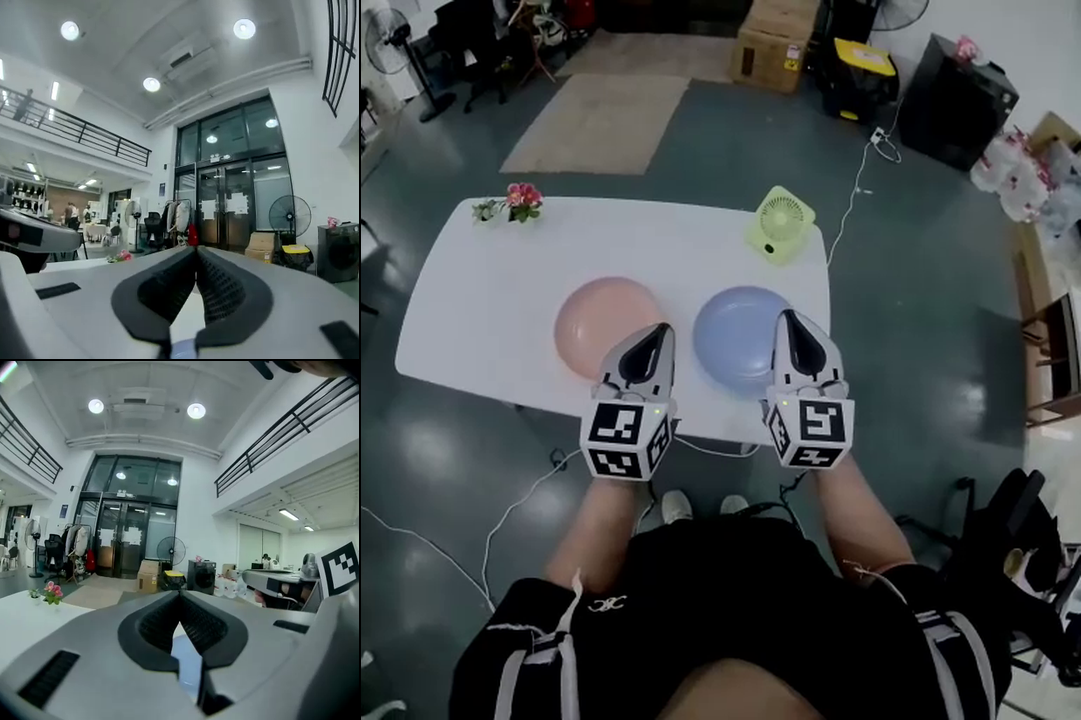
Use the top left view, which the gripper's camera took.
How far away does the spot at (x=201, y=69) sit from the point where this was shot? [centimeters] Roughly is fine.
374
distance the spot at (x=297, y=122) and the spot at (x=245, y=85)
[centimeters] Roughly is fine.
220
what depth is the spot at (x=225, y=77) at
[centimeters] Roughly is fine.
407
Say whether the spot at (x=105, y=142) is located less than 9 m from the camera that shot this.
Yes
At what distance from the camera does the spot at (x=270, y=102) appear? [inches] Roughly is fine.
135
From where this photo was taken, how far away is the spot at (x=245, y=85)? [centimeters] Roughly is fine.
361
